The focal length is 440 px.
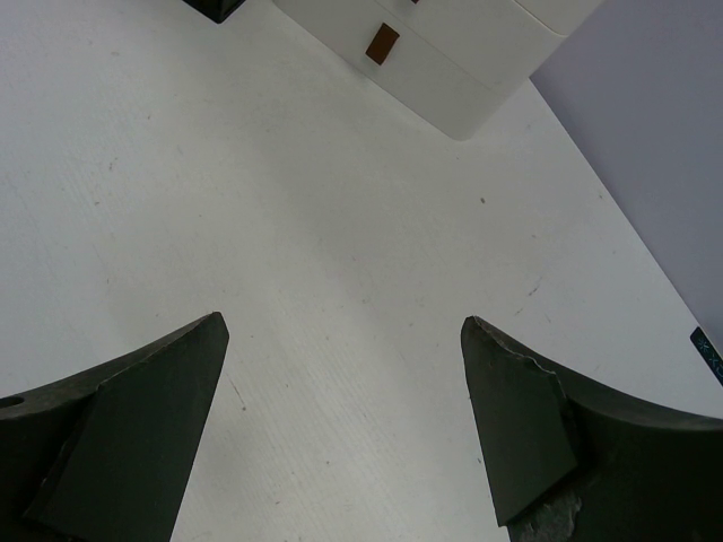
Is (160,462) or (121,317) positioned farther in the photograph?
(121,317)

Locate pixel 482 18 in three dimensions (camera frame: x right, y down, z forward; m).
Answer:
(0.105, -0.225, 0.379)

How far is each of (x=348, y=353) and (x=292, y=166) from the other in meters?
0.177

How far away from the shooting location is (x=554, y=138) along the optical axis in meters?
0.585

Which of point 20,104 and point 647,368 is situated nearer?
point 20,104

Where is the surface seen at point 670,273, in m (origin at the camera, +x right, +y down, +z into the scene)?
(0.405, -0.005, 0.574)

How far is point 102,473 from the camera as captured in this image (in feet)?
0.259

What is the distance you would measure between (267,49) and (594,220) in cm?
43.5

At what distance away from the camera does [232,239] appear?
35.3 cm

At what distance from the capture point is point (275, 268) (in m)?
0.360

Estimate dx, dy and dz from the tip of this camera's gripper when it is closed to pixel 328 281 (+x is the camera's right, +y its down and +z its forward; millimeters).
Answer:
(-22, -13, 225)

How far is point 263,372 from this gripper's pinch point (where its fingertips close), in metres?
0.196

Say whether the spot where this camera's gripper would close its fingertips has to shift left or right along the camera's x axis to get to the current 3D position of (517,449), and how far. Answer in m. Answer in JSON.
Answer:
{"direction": "right", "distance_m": 0.042}

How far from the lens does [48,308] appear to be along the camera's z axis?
285mm

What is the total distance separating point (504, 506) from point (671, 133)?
567mm

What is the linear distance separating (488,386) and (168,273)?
27.1 cm

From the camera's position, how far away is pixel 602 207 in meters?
0.572

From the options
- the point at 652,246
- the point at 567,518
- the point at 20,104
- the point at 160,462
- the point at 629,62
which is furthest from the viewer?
the point at 652,246

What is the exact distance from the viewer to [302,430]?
0.322 m

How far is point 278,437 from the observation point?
0.313m

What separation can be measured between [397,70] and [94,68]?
27.9 centimetres

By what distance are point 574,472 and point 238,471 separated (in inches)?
10.61

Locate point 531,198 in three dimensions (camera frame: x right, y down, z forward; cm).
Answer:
(20.1, -9.4, 52.2)

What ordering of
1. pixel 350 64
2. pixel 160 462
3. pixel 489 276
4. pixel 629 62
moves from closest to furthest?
pixel 160 462
pixel 489 276
pixel 350 64
pixel 629 62

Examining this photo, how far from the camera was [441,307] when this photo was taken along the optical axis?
0.412 m

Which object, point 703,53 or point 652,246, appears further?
point 652,246

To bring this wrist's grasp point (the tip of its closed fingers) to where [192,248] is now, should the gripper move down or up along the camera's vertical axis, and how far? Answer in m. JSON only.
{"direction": "up", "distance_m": 0.039}
